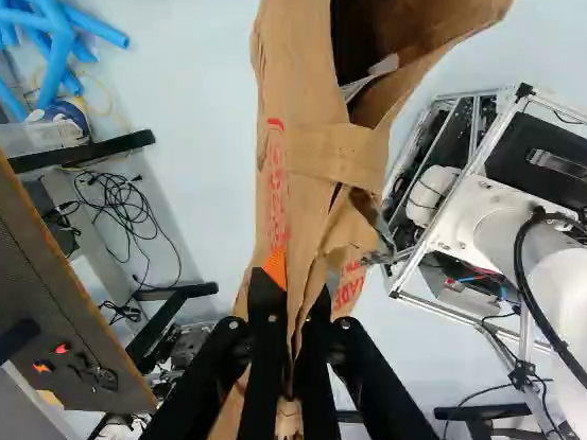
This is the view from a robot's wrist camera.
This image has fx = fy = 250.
Query: Tell me the distance from the viewpoint to the surface at x=46, y=78.
Result: 40.6 inches.
Query: Of the surface at x=396, y=339 and the surface at x=187, y=53, which lies nearer to the camera?
Result: The surface at x=187, y=53.
Query: In terms of depth, which comes first from the camera: the surface at x=223, y=253 or the surface at x=56, y=157?
Result: The surface at x=56, y=157.
Query: What's the camera depth reading for the surface at x=70, y=1?
Result: 39.2 inches.
Query: Estimate the camera's range to the surface at x=204, y=257.
Result: 56.3 inches.
Query: Kindly provide the distance between the surface at x=46, y=78 and the surface at x=56, y=157.
Result: 17.2 inches.
